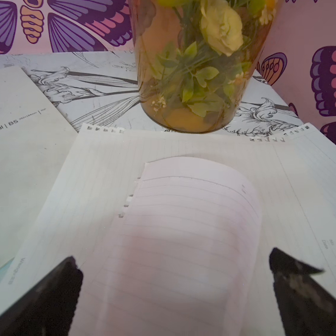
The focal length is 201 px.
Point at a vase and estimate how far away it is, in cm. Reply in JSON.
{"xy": [192, 70], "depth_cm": 20.3}
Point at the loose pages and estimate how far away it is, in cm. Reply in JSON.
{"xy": [327, 195], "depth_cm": 21.6}
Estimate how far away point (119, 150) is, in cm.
23.1
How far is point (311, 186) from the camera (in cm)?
22.2
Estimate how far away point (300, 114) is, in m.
0.34
